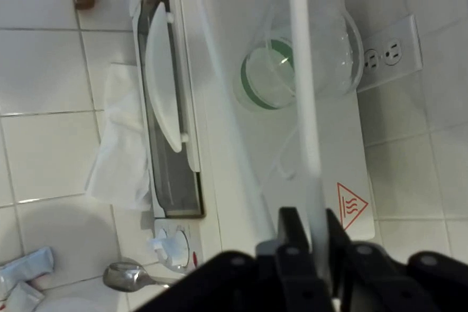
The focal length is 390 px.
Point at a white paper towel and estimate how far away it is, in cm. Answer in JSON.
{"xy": [117, 185], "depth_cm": 52.1}
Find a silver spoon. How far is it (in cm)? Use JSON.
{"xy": [126, 278], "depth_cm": 50.5}
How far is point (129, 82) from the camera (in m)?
0.54
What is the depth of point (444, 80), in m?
0.46
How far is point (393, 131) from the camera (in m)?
0.53
